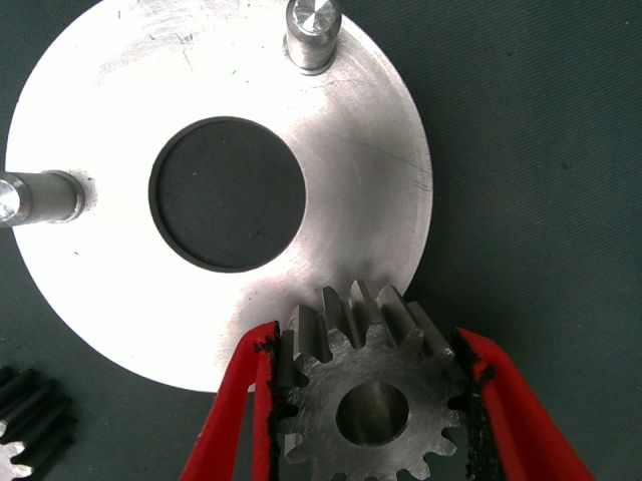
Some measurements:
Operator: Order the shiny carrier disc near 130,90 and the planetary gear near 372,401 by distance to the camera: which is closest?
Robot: The planetary gear
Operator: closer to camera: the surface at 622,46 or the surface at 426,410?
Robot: The surface at 426,410
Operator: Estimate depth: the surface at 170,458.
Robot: Roughly 14.1cm
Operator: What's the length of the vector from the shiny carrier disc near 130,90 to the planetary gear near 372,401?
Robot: Roughly 11.0cm
